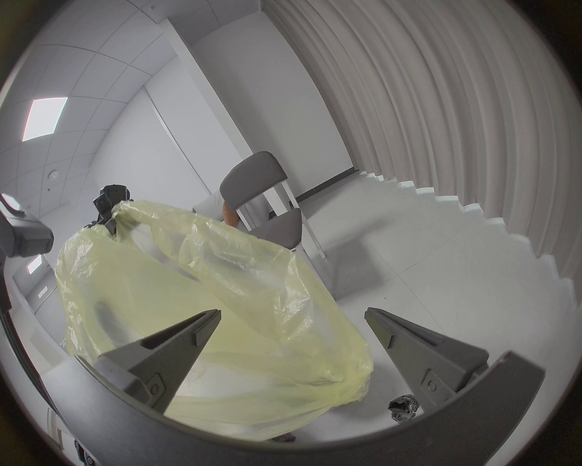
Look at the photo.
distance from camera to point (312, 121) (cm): 182.0
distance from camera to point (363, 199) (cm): 143.5
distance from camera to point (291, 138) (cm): 190.8
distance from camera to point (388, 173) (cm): 138.2
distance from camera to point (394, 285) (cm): 65.0
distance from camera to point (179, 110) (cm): 154.3
